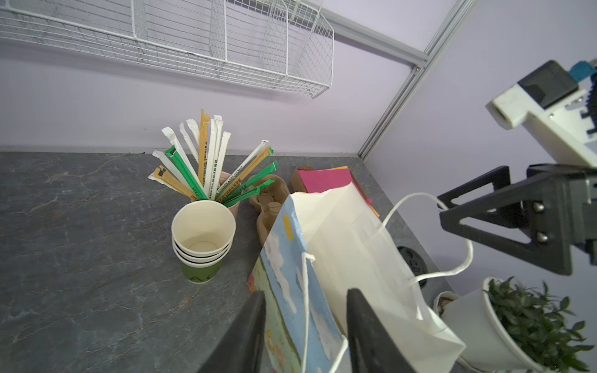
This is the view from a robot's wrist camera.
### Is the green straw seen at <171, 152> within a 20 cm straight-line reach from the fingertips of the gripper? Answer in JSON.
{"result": false}

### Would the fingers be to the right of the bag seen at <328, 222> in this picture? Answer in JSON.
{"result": false}

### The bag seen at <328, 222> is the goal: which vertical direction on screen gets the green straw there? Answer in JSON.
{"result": "down"}

